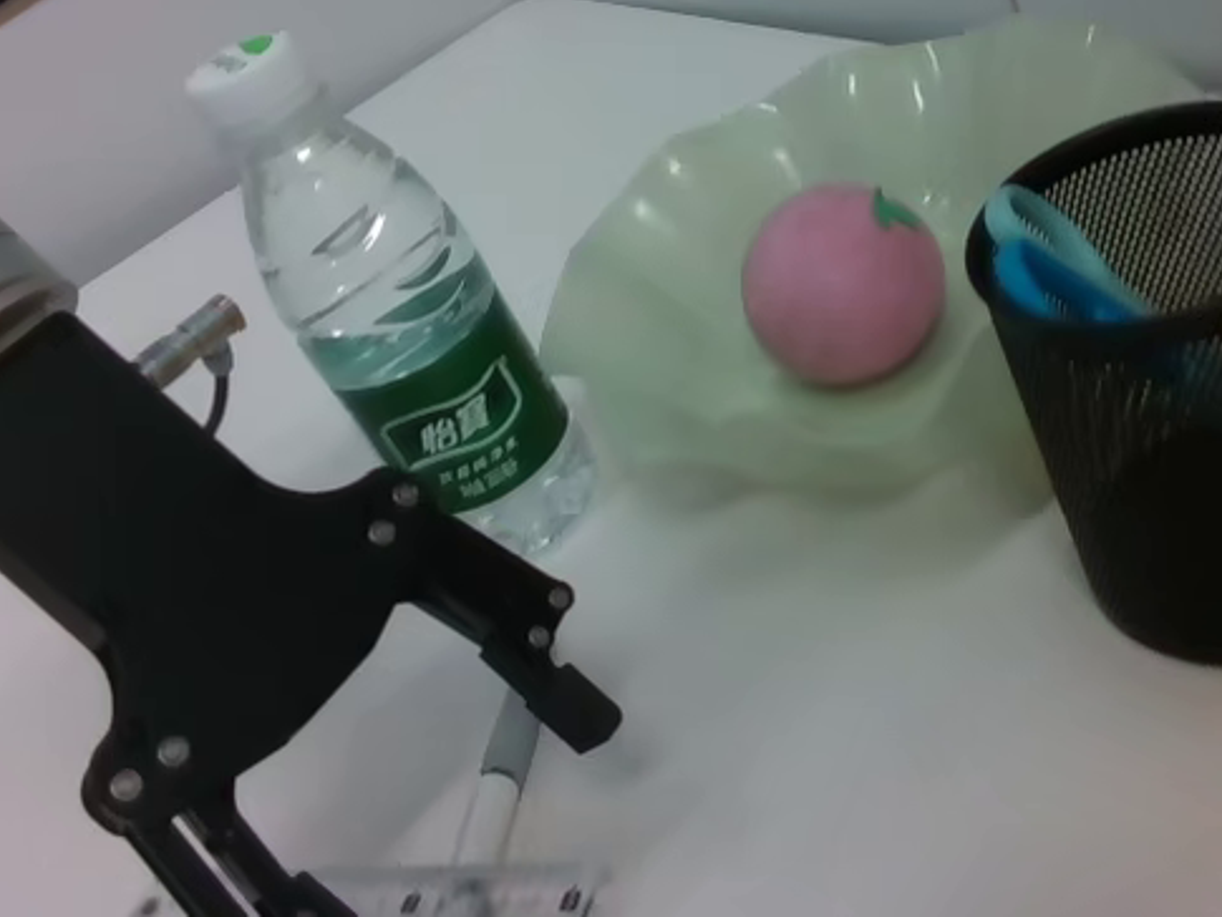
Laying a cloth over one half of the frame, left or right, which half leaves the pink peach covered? Right
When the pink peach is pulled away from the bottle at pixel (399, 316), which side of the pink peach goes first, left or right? Right
